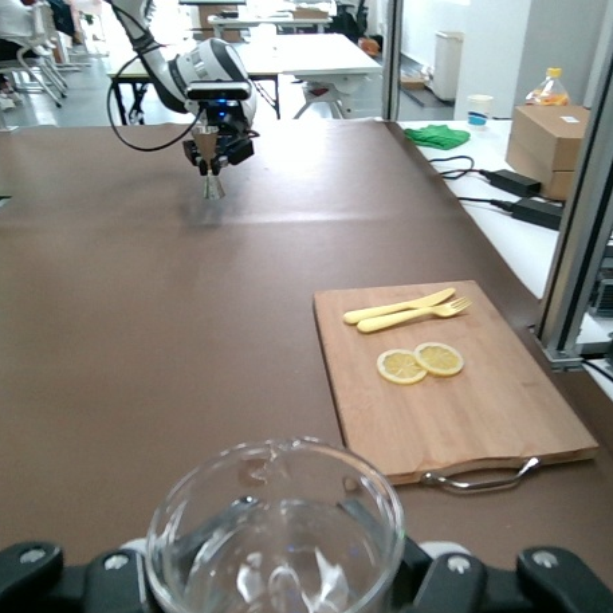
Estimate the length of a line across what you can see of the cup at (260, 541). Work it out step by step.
Real size ~ 6.0 cm
Edges: (146, 541), (403, 541)
Apparent size = 403 - 146 = 257 px
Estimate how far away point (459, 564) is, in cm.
11.1
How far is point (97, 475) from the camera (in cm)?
48.7
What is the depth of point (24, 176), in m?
1.180
